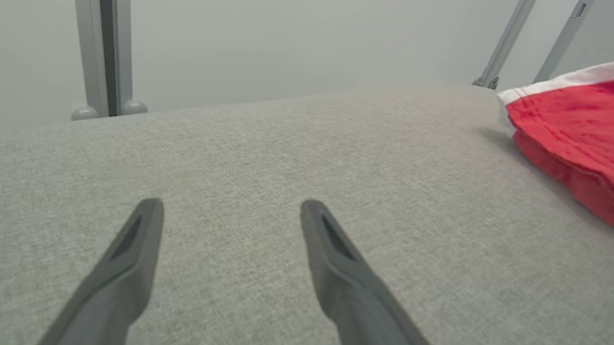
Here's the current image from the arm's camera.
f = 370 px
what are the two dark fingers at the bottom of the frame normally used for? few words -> gripping and picking up objects
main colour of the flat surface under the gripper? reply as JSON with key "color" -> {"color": "grey"}
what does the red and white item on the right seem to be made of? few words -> cloth or fabric
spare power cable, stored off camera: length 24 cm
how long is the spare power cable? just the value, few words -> 24 cm
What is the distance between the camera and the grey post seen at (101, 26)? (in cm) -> 46.7 centimeters.
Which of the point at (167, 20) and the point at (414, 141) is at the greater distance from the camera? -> The point at (167, 20).
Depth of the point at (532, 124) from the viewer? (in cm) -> 30.7 centimeters.
